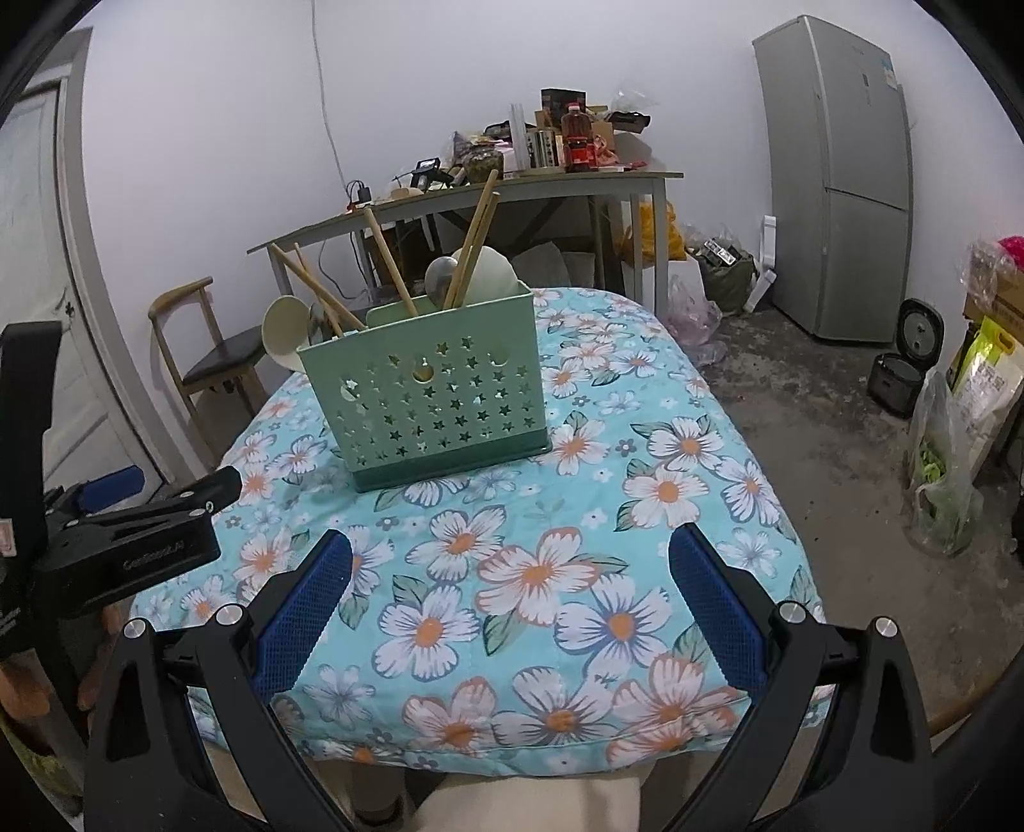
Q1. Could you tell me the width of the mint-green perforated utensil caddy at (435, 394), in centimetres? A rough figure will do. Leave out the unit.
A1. 18

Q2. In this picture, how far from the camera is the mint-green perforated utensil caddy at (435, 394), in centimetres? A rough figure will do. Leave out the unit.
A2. 30

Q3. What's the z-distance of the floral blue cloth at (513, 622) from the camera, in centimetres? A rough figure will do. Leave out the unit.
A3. 21

